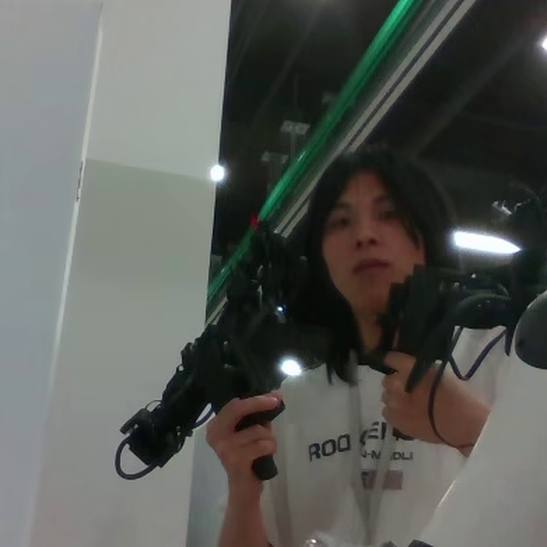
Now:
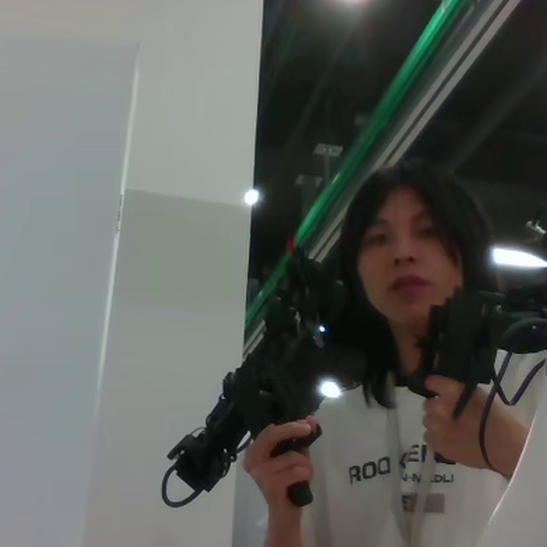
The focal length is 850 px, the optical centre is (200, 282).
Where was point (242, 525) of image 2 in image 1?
[200, 500]
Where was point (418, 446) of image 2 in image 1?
[379, 424]
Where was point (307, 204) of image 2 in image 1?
[272, 182]
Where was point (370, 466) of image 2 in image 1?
[329, 444]
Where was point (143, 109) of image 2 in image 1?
[109, 78]
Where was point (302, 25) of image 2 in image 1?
[272, 0]
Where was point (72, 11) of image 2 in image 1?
out of view
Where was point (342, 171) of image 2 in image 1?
[308, 149]
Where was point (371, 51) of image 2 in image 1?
[340, 28]
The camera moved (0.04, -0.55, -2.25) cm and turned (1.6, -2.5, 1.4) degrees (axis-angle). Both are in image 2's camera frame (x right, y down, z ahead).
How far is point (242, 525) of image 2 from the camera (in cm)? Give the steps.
In image 1: (200, 500)
Lens distortion: small
Corrected for the turn = (200, 500) rotated by (-1.6, 2.5, -1.4) degrees = (243, 525)
Shift in x = 243 - 242 = 1 px, too small to triangulate
Depth by eye ~ 200.1 cm
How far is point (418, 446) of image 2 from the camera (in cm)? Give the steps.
In image 1: (379, 424)
Lens distortion: small
Corrected for the turn = (379, 424) rotated by (-1.6, 2.5, -1.4) degrees = (423, 445)
Shift in x = 423 - 418 = 5 px, too small to triangulate
Depth by eye ~ 108.2 cm
